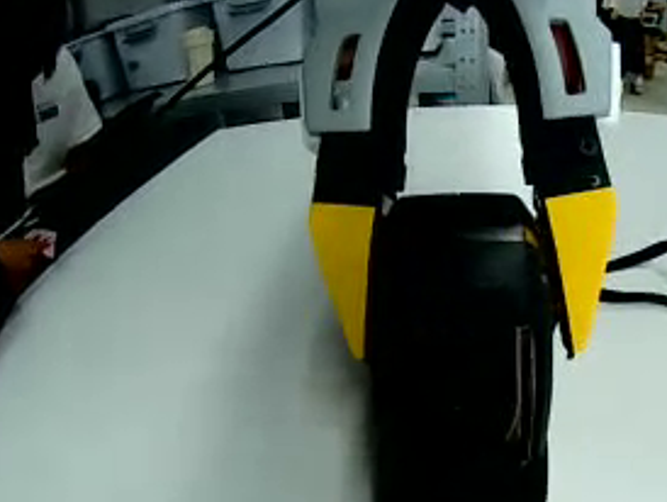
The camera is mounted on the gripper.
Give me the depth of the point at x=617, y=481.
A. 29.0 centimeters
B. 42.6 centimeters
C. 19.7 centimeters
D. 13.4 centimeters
D.
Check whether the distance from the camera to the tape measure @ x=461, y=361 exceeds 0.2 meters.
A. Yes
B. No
B.
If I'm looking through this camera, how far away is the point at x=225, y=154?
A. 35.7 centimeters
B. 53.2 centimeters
B.
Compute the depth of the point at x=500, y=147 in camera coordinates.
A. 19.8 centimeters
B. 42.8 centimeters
B.
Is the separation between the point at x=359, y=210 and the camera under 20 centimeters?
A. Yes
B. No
A.
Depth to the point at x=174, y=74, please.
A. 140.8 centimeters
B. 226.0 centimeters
A.
